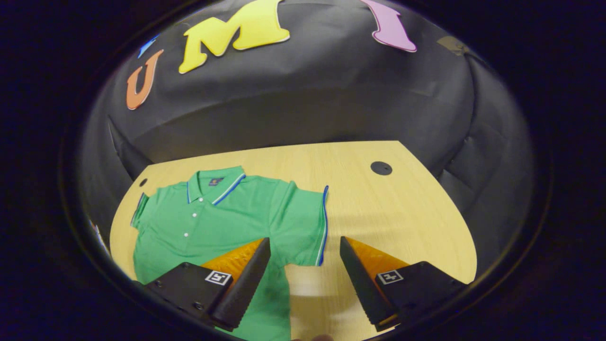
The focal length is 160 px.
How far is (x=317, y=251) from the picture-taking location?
0.20m

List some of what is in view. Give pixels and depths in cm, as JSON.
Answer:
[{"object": "green shirt", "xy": [227, 218], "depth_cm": 25.1}, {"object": "table", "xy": [402, 208], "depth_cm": 23.8}]

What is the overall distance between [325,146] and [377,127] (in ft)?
0.60

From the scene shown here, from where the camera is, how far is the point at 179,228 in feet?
0.72

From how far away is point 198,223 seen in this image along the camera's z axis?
237 mm

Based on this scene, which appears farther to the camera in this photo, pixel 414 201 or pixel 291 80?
pixel 291 80

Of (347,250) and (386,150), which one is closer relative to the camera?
(347,250)

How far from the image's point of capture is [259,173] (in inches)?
14.23

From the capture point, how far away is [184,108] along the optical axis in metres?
0.32

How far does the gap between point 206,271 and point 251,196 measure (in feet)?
0.80

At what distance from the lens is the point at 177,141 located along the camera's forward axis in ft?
1.32

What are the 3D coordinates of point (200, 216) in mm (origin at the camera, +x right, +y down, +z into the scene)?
(-213, 99, 252)

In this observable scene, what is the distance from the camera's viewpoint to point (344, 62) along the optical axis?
0.27 meters

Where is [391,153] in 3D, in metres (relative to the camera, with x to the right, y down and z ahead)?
(0.261, -0.072, 0.392)

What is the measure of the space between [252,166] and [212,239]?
0.784ft

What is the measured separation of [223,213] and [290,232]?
14.3cm

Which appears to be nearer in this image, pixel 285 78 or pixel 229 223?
pixel 229 223

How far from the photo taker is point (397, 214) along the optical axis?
0.23 m
